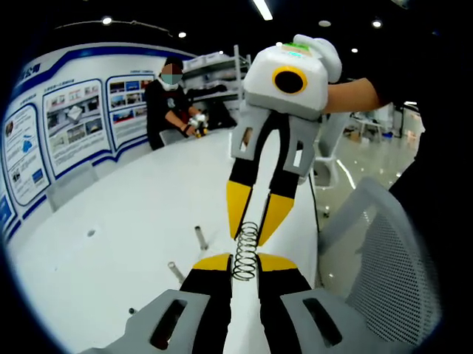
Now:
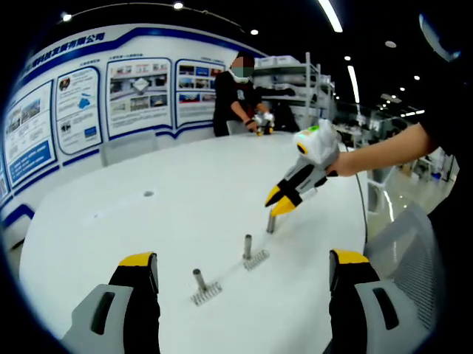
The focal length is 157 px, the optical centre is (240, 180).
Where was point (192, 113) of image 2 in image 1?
[128, 132]
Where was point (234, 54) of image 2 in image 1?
[163, 62]
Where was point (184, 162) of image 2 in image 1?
[120, 188]
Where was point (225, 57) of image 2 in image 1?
[153, 66]
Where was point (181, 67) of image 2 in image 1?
[111, 85]
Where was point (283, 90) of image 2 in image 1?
[214, 87]
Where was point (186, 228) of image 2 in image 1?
[126, 262]
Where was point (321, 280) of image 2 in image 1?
hidden
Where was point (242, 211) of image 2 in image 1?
[174, 230]
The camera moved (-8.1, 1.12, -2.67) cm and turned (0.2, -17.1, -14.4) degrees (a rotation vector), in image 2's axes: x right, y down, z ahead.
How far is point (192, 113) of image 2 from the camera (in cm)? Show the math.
Same point in image 1: (128, 132)
Lens distortion: too large to triangulate
Depth ≈ 221.3 cm
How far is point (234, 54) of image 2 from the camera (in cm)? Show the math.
Same point in image 1: (163, 62)
Lens distortion: too large to triangulate
Depth ≈ 227.0 cm
